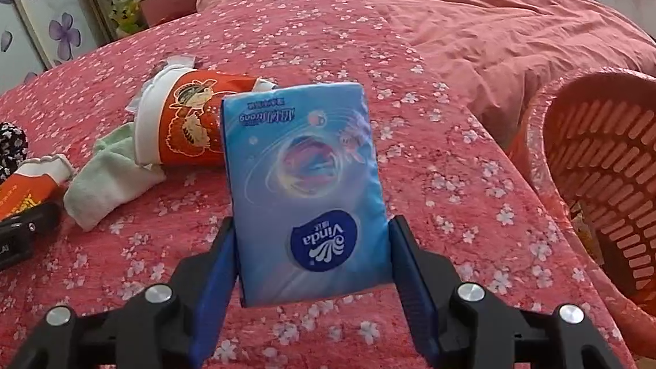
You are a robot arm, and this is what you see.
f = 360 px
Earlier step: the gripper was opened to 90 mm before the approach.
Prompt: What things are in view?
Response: A blue Vinda tissue pack, a red and white cup-like container, a pale green and white cloth, a black object, a slotted basket and a bed with pink bedding are in view.

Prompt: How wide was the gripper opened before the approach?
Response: 90 mm

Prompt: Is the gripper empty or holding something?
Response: Holding something

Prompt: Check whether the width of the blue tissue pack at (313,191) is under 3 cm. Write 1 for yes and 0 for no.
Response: 0

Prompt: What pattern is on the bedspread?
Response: It has small pale flowers on a pinkish-red background.

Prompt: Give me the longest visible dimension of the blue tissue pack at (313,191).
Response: 7.0 cm

